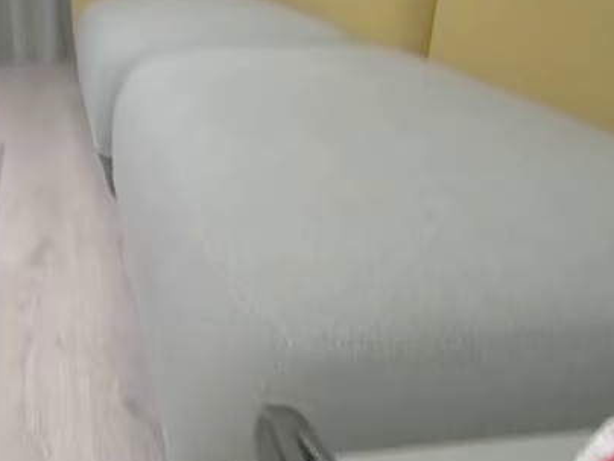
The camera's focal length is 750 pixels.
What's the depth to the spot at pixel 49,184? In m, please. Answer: 1.783 m
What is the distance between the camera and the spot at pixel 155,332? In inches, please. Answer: 30.8 in
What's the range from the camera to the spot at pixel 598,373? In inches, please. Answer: 22.8 in
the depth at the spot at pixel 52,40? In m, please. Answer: 3.311 m
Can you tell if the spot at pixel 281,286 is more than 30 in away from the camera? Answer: no
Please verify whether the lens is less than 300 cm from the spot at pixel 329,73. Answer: yes
